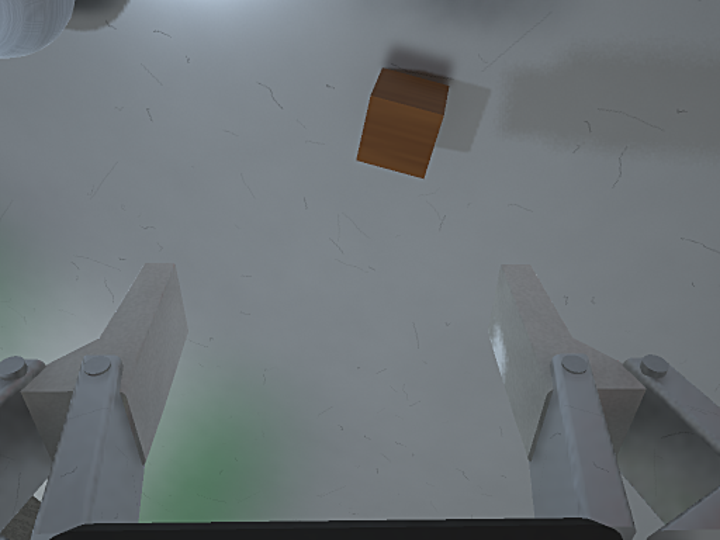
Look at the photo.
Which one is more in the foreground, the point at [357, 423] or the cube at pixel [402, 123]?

the cube at pixel [402, 123]

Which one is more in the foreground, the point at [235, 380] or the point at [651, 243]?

the point at [651, 243]

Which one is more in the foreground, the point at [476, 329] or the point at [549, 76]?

the point at [549, 76]

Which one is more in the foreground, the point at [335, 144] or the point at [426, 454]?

the point at [335, 144]

